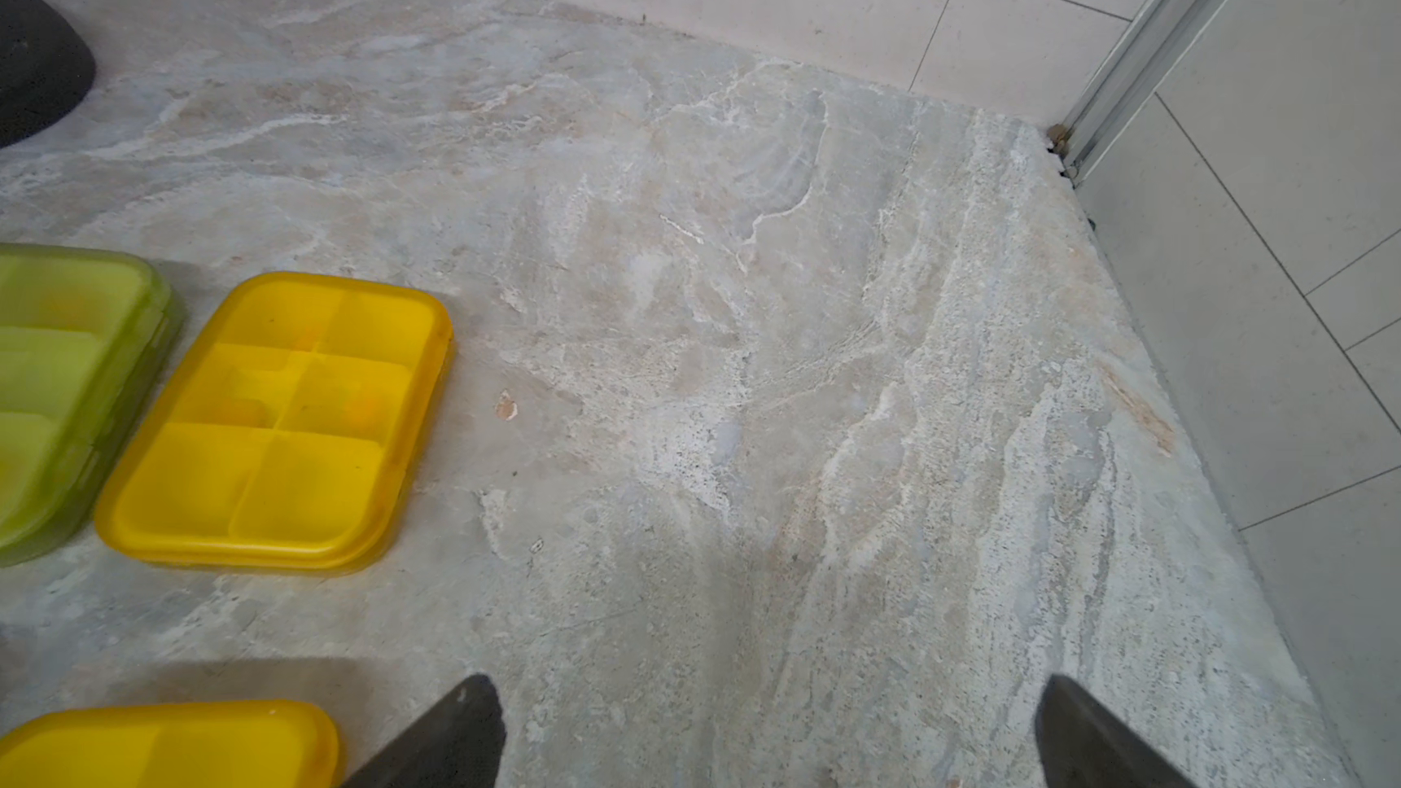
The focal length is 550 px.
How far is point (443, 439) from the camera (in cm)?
20.7
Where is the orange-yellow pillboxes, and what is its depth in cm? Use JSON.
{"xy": [279, 422], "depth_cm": 17.5}
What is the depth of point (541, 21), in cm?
37.7
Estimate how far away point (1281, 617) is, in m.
0.287
